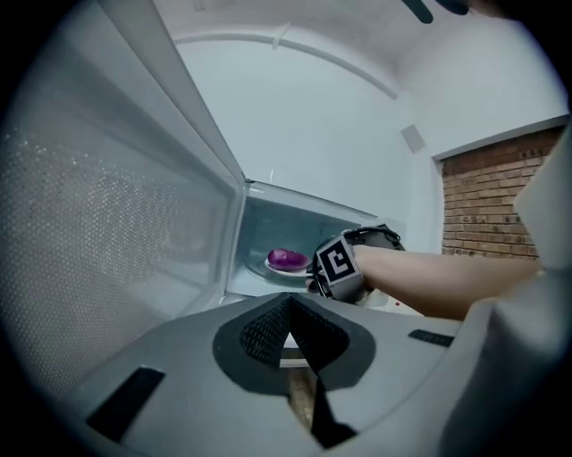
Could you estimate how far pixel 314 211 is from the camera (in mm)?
274

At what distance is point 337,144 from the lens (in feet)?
2.172

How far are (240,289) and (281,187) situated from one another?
22.9 cm

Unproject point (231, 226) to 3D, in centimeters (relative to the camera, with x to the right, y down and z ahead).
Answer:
(-10.7, -0.2, 25.0)

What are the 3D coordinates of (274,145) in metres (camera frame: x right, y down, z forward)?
(-0.062, -0.395, 0.596)

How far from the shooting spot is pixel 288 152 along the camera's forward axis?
23.98 inches

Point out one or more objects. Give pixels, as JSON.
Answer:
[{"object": "plate", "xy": [288, 273]}, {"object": "door", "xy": [107, 222]}]

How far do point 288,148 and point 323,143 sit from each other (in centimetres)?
20.1

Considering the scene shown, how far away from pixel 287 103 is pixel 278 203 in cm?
73.6

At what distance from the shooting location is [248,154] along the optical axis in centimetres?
57.3

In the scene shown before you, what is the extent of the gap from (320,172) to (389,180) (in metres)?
0.517

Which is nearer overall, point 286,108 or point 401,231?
point 286,108

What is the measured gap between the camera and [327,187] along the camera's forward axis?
64.8cm

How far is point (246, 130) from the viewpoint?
567mm

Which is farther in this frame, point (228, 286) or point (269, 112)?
point (269, 112)

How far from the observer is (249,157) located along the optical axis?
0.574 metres

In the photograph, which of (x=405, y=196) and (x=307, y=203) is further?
(x=405, y=196)

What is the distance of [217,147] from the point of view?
131 millimetres
